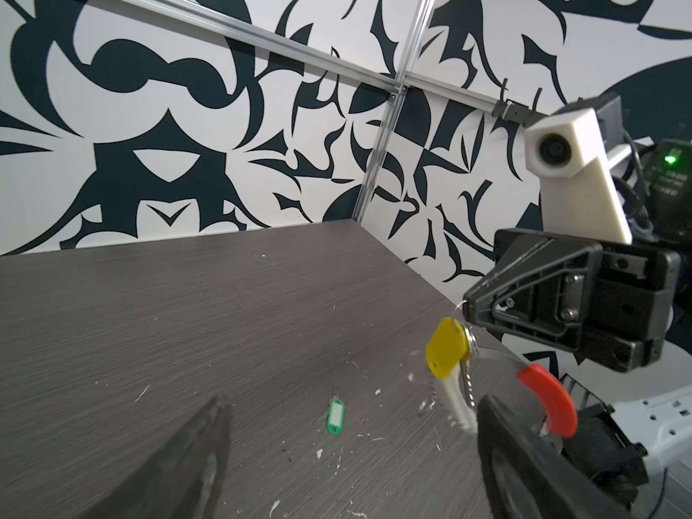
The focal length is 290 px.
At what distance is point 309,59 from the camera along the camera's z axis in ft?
2.092

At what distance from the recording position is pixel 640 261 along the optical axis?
0.527ft

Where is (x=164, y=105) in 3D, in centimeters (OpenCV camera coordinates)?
(-34.5, -27.4, 54.6)

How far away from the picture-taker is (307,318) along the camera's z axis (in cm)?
58.2

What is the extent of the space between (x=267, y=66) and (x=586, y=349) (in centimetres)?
70.5

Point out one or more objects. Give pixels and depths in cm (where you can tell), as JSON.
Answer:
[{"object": "yellow plastic tag", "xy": [447, 347], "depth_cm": 16.8}, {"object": "grey wood-grain tabletop", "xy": [150, 323], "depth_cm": 47.0}, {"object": "green tag", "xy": [336, 417], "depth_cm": 43.4}, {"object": "silvery metal key", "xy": [455, 402]}]

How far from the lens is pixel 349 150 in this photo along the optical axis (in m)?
0.901

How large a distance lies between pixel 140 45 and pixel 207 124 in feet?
0.510

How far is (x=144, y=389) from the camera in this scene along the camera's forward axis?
0.392 meters

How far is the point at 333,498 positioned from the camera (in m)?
0.357

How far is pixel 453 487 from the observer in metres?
0.407

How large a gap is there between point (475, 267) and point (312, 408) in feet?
1.868

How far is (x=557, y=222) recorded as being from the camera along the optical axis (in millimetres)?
203

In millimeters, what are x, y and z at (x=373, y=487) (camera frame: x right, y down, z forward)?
(36, 271, 380)

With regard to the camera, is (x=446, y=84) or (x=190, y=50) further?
(x=446, y=84)

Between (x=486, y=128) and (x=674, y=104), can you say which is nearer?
(x=674, y=104)

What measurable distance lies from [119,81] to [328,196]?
56.7cm

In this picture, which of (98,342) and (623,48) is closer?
(98,342)
